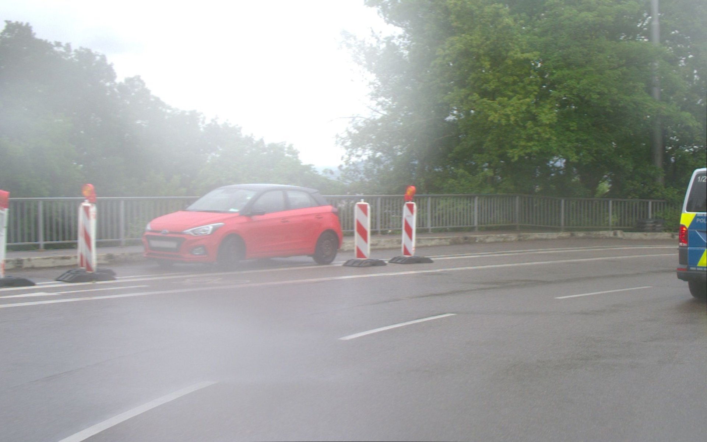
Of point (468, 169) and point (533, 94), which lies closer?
point (533, 94)

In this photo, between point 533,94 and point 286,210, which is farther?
point 533,94

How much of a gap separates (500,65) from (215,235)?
50.8 ft

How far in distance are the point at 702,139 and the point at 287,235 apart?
20.5 m

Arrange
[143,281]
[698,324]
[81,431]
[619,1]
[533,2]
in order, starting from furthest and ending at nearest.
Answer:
[619,1], [533,2], [143,281], [698,324], [81,431]

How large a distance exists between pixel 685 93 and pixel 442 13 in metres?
10.5

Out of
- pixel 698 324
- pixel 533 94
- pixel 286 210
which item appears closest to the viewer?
pixel 698 324

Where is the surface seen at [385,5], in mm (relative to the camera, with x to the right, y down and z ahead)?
(1232, -7461, 44895)

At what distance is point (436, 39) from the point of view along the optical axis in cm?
3938

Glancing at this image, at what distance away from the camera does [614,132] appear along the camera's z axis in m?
43.8

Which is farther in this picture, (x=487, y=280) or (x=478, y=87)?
(x=478, y=87)

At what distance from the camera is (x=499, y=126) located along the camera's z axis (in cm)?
3432

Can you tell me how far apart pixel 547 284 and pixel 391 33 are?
1193 inches

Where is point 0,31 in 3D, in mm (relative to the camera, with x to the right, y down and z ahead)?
(-21990, -11505, 79209)

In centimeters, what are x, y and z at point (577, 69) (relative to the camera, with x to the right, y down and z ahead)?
(628, -405, 3505)

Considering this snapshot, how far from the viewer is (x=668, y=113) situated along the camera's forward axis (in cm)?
3524

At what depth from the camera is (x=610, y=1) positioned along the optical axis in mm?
41021

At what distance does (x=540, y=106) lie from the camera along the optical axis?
34701 millimetres

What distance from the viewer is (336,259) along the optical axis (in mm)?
23327

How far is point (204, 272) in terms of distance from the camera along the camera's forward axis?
69.5ft

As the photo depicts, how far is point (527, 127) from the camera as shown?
1391 inches

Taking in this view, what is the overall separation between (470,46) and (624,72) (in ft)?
14.1

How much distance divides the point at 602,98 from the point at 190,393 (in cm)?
2671
